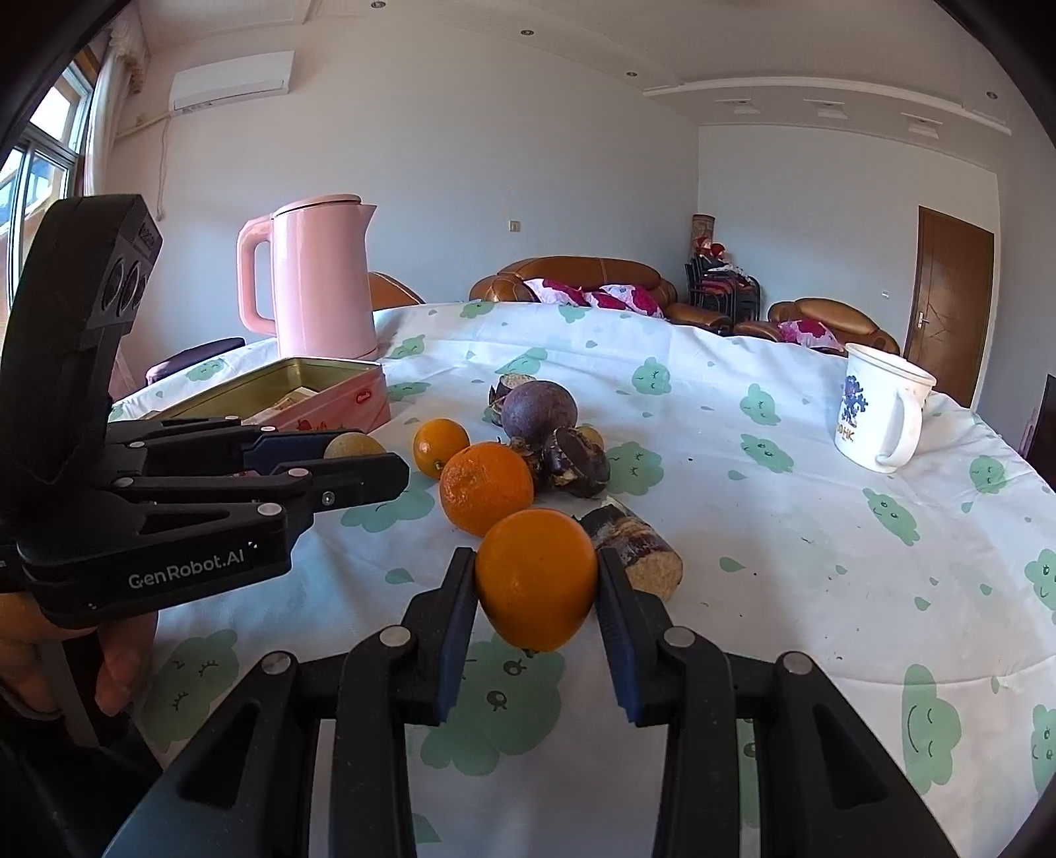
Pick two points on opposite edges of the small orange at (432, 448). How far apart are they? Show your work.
Actual span ≈ 3.6 cm
Opposite edges: (417, 466), (456, 423)
Span in pixels = √((456 - 417)² + (466 - 423)²) = 58 px
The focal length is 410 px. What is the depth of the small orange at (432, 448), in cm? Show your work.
Distance = focal length · actual span / span in pixels = 410 · 3.6 / 58 = 25.4 cm
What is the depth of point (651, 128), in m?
3.003
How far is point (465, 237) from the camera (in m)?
2.562
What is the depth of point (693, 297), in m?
3.742
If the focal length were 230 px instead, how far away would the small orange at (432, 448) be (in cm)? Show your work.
Distance = focal length · actual span / span in pixels = 230 · 3.6 / 58 = 14.3 cm
